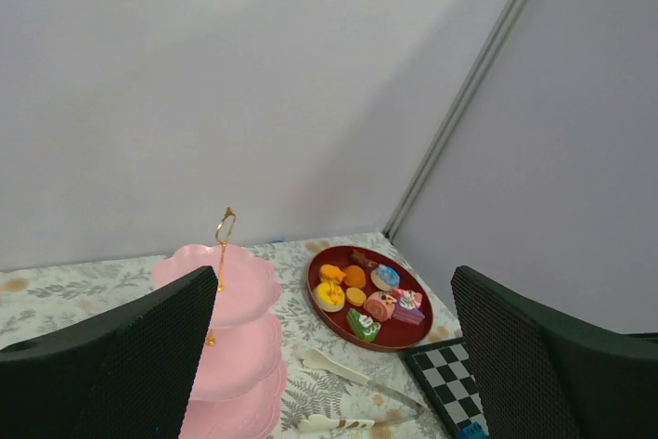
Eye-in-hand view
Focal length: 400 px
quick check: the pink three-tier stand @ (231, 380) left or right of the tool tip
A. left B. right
A
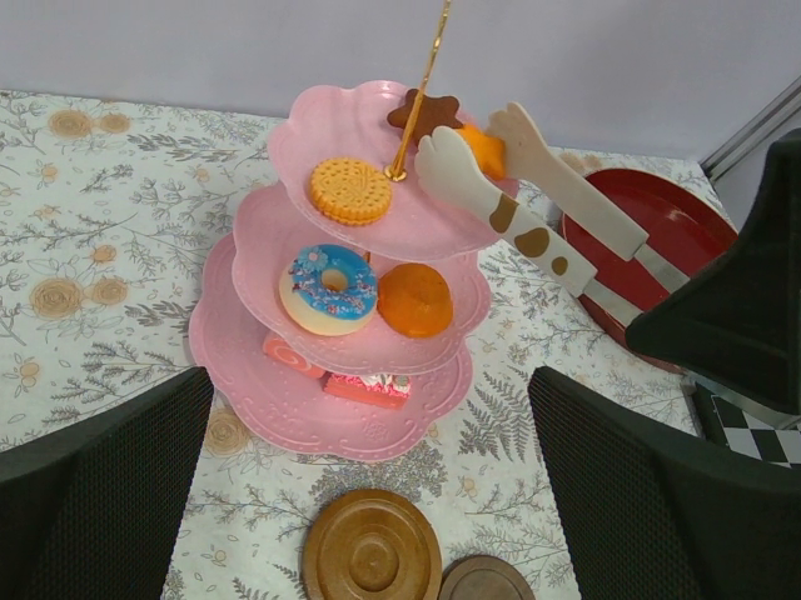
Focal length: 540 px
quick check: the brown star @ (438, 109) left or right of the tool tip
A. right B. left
A
